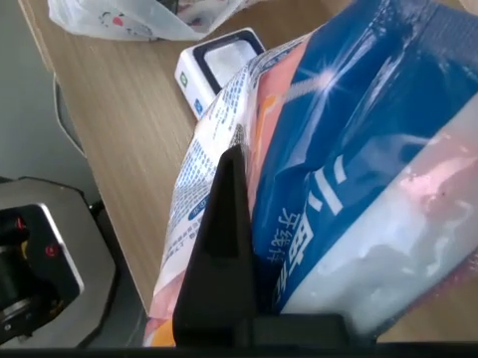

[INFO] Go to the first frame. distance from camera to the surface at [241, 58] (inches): 17.0
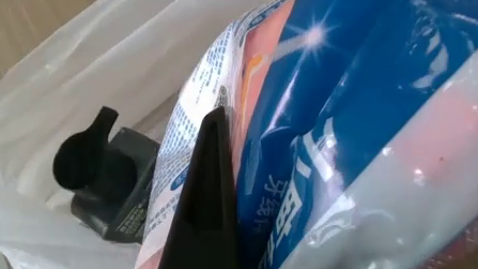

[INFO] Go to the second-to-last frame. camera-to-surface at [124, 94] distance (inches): 17.1
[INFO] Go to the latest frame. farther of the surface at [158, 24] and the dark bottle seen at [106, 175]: surface at [158, 24]
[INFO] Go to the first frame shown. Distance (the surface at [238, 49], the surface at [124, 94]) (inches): 6.5
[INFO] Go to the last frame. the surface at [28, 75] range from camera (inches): 10.5
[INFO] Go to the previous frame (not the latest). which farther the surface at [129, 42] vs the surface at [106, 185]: surface at [129, 42]
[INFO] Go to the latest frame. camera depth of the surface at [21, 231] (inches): 7.5
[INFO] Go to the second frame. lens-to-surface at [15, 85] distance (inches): 10.5
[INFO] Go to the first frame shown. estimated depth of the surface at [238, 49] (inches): 17.1
